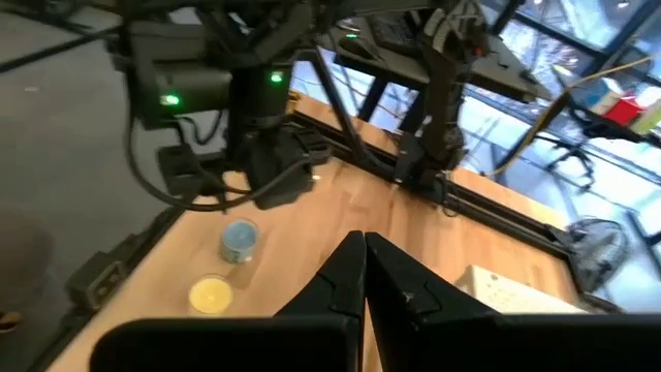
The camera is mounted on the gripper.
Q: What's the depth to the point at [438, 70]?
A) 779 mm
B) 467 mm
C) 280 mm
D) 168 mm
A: B
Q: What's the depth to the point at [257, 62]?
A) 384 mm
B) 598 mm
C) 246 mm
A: C
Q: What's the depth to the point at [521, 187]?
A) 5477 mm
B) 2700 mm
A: B
